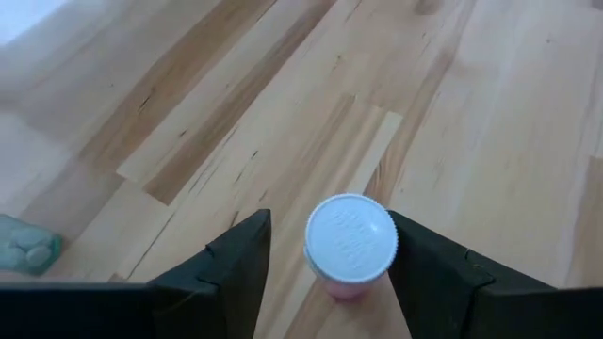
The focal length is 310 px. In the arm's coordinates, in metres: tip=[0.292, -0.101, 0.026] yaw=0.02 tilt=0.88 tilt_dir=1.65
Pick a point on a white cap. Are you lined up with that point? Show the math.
White cap: at (350, 249)
Spot straight below the gripper: (331, 225)
Offset right in the picture: about 0.005 m
Offset up in the picture: about -0.014 m
Picture right, in the arm's axes = (cos(yaw), sin(yaw)) = (cos(0.02), sin(0.02)) = (1.000, 0.020)
Picture up, in the arm's axes = (-sin(yaw), cos(yaw)) = (-0.020, 1.000)
Move = offset right * picture right + offset up * picture up = 0.005 * (1.000, 0.020) + (-0.014) * (-0.020, 1.000) = (0.005, -0.014) m
Target = tip + move = (0.292, -0.101) + (0.005, -0.014) = (0.297, -0.115) m
Length of the move = sqrt(0.005^2 + (-0.014)^2) = 0.015 m
Lined up (within 0.02 m)? 0.015 < 0.02, so yes
